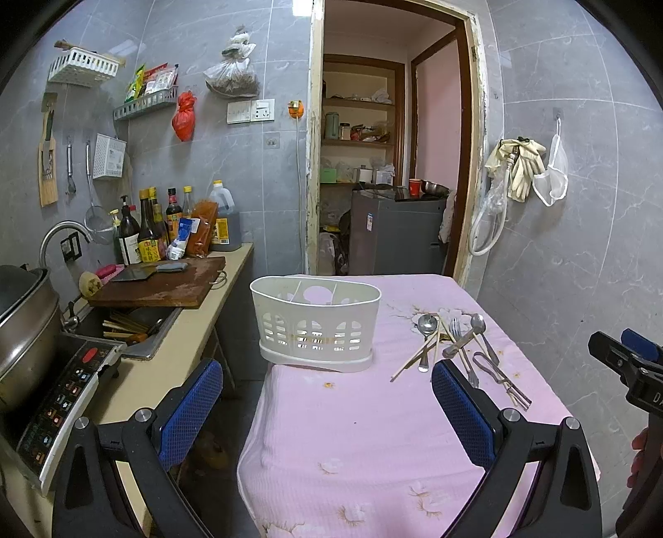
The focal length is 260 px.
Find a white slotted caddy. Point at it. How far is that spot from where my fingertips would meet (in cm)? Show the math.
Where the fingertips would meet: at (327, 354), depth ≈ 13.1 cm
White slotted caddy: at (315, 327), depth ≈ 34.6 cm
Ahead = object depth - fingertip depth = 34.6 - 13.1 = 21.5 cm
Right of the fingertips ≈ -1.6 cm
Down from the fingertips ≈ 1.9 cm
Total distance = sqrt(ahead^2 + right^2 + down^2) = sqrt(21.5^2 + (-1.6)^2 + 1.9^2) = 21.6 cm
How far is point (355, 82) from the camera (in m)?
1.708
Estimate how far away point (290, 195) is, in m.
0.872
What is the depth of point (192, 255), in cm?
77.0
